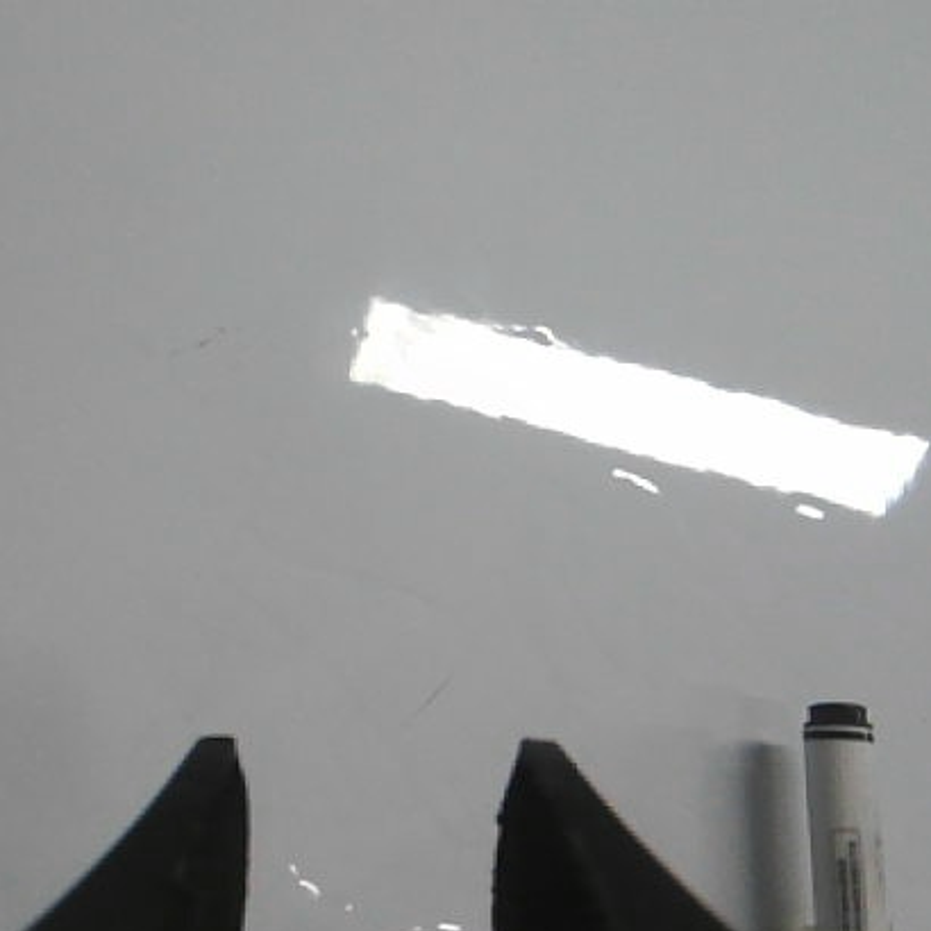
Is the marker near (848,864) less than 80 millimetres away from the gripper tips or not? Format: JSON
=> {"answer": false}
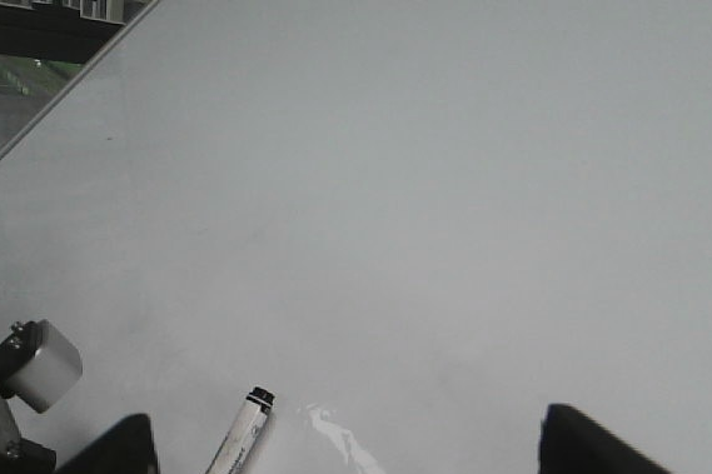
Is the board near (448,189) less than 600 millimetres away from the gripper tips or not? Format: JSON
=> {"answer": true}
